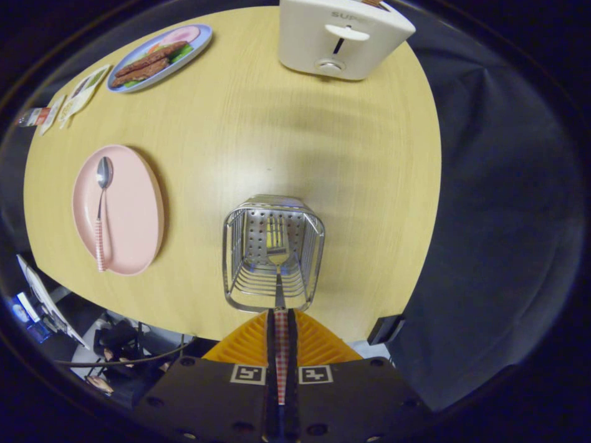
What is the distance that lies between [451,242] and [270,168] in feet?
1.295

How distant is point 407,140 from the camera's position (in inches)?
9.21

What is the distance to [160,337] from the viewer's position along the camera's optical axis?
143.8 centimetres

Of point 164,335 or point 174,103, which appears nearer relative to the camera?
point 174,103

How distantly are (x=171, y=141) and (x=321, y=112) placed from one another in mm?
198

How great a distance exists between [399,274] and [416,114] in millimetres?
292

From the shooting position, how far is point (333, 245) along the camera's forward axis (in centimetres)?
25.3

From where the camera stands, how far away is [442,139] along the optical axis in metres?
0.248

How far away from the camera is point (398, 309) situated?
29.0 centimetres

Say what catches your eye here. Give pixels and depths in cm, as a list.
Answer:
- worktop (283, 141): 22.3 cm

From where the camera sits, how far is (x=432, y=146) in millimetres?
238

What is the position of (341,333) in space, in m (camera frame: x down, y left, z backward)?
(0.219, -0.082, -0.288)

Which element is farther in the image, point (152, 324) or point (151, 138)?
point (152, 324)

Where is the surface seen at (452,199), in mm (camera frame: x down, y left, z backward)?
(-55, -322, -313)

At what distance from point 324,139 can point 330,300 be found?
251 mm

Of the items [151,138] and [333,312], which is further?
[333,312]

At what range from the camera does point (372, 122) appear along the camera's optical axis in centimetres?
22.5

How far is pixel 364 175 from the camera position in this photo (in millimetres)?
241
